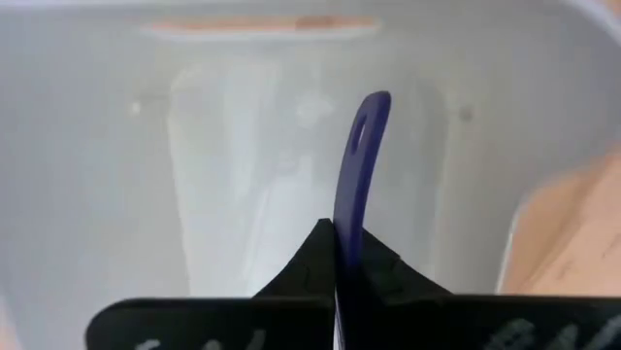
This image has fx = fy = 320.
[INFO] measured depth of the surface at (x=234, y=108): 13.7 cm
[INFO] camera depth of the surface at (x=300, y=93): 13.1 cm
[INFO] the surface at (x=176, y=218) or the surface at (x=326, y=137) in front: the surface at (x=326, y=137)
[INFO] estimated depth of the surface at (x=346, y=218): 8.9 cm
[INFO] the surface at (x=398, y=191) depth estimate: 13.7 cm
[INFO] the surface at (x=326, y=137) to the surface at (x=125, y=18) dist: 9.9 cm
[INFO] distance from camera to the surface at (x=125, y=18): 13.3 cm
